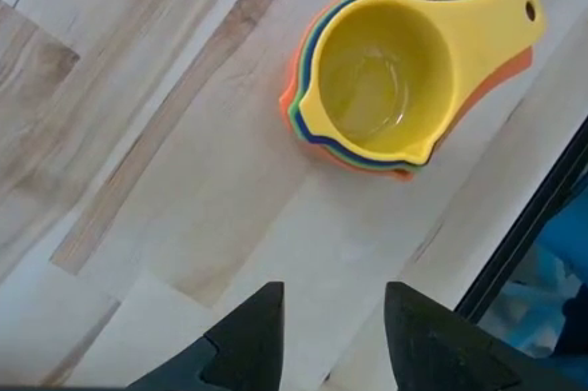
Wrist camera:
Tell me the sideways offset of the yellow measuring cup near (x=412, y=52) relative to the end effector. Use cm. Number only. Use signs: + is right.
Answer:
4.3
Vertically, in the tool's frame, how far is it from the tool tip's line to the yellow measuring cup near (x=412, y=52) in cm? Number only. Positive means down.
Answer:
-6.4
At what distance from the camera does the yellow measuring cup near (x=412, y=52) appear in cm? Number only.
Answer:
21.0
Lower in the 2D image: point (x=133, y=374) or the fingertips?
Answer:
point (x=133, y=374)
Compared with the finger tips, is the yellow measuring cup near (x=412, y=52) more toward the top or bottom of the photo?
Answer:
top
